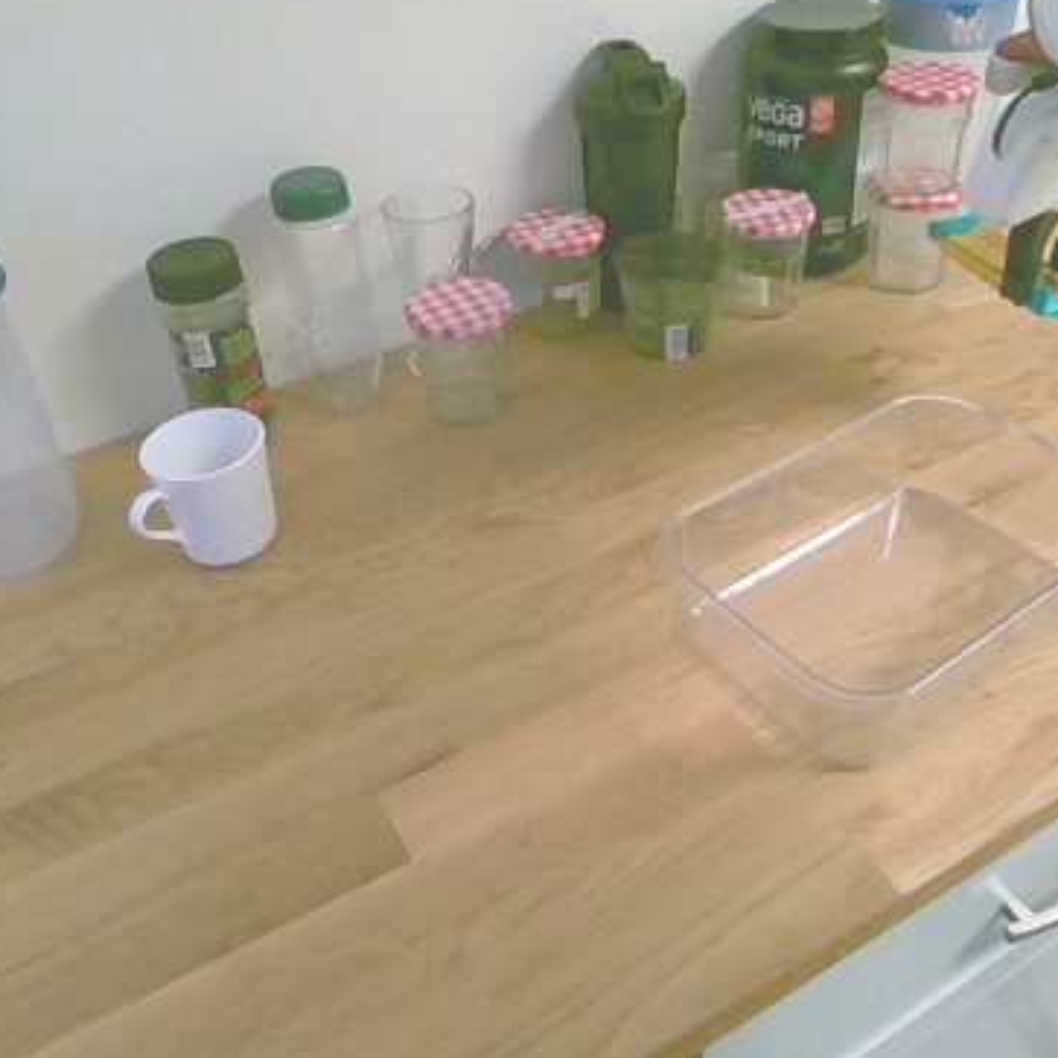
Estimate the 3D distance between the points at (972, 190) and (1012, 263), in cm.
11.1
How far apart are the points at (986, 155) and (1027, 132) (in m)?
0.029
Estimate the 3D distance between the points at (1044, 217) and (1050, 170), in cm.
5.3
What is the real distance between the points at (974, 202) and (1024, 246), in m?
0.090
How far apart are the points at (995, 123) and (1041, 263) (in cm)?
15.1
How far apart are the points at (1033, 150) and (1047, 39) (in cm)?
12.4
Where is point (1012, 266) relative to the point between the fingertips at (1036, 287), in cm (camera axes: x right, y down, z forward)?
-2.8, -1.0, -2.6
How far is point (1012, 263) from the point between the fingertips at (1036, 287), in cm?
4.1
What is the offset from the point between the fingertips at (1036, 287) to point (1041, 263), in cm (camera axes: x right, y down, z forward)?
-1.4, -0.9, -4.1
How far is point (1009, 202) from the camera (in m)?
0.697
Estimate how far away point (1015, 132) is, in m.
0.673
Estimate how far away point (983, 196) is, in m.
0.703
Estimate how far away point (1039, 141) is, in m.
0.670
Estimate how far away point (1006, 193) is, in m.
0.691
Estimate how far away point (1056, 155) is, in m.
0.695
